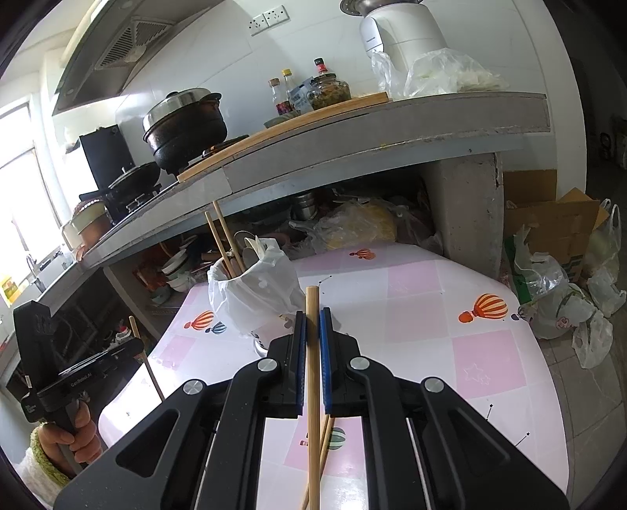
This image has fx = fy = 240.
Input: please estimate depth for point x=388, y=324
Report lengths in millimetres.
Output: About 348 mm
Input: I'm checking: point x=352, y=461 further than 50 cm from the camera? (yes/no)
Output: No
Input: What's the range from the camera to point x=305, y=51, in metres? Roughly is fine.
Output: About 0.64 m
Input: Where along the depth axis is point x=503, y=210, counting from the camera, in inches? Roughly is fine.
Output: About 14 in
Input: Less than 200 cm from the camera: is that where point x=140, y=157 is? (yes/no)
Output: Yes
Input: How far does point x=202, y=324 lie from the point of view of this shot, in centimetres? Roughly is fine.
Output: About 51 cm
